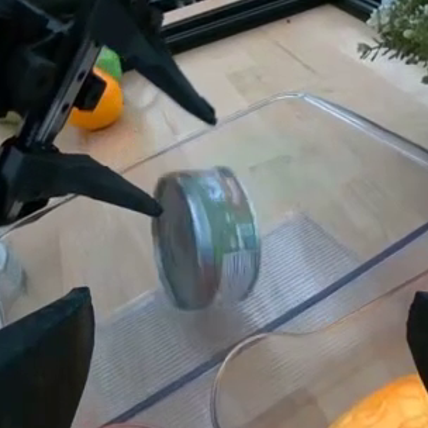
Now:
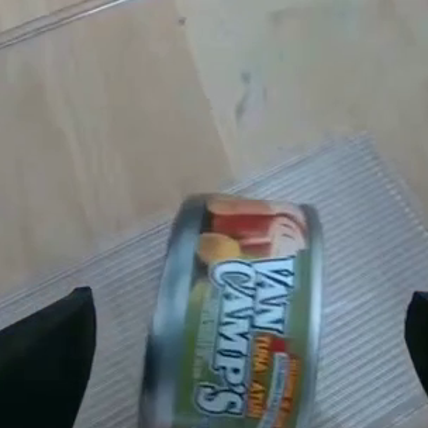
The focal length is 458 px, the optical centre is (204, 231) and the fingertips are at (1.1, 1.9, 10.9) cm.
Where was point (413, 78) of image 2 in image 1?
[335, 182]
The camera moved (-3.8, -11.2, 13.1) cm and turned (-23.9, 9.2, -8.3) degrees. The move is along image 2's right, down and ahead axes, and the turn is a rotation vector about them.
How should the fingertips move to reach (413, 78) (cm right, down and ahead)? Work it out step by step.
Same point in image 1: (335, 182)
Lens distortion: small
With the camera's turn undone = (335, 182) rotated by (23.9, -9.2, 8.3) degrees = (291, -10)
Shift in x = 291 - 413 = -122 px
Pixels from centre = 291 - 204 = 87 px
Depth = (focal length * move right - pixels from centre * move ahead) / shift = (458 * (-3.8) - 87 * 13.1) / (-122) = (-1740.4 - 1139.7) / (-122) = -2880.1 / (-122) = 23.6 cm
Right of the camera = (x - centre x) * depth / focal length = (413 - 204) * 23.6 / 458 = 10.8 cm
Down from the camera = (y - centre y) * depth / focal length = (78 - 231) * 23.6 / 458 = -7.9 cm
Offset = (right, down, depth) - fingertips = (10.8, -7.9, 23.6) - (1.1, 1.9, 10.9) = (9.7, -9.8, 12.7) cm
Between the fingers? no
